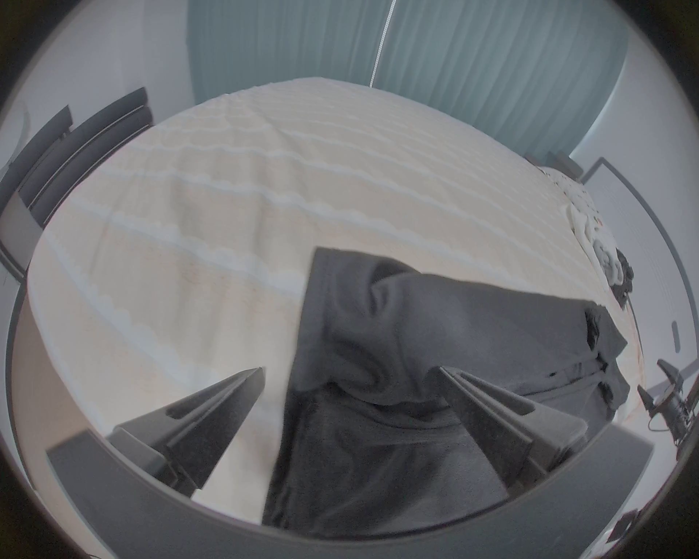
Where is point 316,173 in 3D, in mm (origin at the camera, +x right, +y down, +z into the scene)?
(-35, -117, 189)

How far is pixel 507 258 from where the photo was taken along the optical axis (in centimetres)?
18.7

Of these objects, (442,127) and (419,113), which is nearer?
(442,127)

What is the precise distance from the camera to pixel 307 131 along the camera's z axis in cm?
24.6

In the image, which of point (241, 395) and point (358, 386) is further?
point (358, 386)

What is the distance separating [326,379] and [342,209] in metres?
0.138

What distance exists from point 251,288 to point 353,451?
0.111m

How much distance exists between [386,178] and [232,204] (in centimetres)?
17.2

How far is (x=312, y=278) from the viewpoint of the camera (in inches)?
4.85

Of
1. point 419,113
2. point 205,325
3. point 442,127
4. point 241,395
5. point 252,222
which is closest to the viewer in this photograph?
point 241,395

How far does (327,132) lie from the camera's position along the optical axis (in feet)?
0.833

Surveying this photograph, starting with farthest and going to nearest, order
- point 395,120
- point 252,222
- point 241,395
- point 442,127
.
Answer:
1. point 442,127
2. point 395,120
3. point 252,222
4. point 241,395

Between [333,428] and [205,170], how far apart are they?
26.8 centimetres

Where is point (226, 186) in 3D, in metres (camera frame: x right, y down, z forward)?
(-0.121, -0.092, 0.156)

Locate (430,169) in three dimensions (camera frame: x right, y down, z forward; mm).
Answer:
(127, -173, 255)

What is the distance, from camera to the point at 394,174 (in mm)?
218

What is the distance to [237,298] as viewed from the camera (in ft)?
0.356

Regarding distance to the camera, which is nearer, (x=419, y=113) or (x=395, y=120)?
(x=395, y=120)

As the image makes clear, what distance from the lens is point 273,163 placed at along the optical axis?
0.186m

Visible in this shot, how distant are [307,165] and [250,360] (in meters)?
0.202

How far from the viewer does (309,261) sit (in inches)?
5.20

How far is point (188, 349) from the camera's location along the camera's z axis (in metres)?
0.086

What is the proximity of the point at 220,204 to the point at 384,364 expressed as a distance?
185 mm
